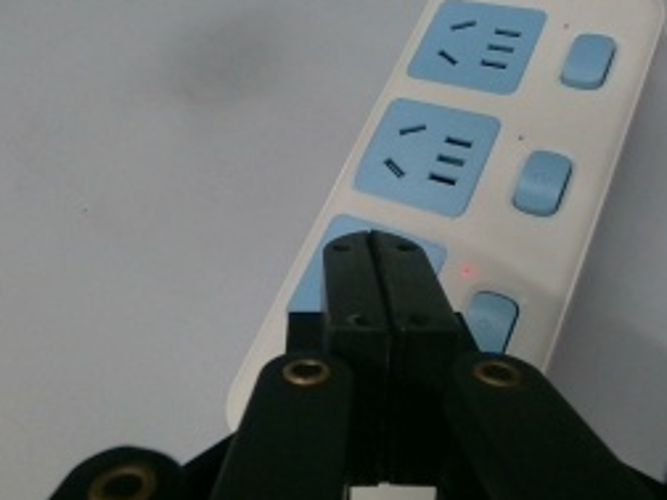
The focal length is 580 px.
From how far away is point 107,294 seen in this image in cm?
20.6

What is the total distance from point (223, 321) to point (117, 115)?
0.377 ft

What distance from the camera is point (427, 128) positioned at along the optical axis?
16.7 cm

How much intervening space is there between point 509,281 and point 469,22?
0.288 feet

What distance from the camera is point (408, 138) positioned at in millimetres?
167

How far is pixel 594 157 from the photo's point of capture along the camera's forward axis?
15.2 cm

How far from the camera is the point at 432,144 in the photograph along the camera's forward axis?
165 millimetres

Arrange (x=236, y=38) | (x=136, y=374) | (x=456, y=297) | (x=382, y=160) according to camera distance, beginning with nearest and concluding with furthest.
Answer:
(x=456, y=297)
(x=382, y=160)
(x=136, y=374)
(x=236, y=38)

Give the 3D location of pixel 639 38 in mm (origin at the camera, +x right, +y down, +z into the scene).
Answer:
(86, -60, 164)

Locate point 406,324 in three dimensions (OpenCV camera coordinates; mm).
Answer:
(9, 10, 75)

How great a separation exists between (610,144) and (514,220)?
0.109 ft

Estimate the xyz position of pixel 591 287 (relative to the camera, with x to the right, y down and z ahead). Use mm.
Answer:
(73, 10, 166)

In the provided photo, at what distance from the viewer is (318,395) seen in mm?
66

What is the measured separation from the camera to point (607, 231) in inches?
6.75

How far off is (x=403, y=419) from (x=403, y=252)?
0.100 feet

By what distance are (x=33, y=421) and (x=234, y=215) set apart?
0.098 m

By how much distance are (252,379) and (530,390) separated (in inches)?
3.31

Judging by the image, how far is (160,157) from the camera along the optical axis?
0.228 m

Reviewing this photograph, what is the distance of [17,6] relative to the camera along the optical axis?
304 millimetres

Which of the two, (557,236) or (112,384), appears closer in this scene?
(557,236)

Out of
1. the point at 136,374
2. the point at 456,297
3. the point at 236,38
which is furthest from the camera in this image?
the point at 236,38

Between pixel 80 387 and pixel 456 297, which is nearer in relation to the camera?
pixel 456 297
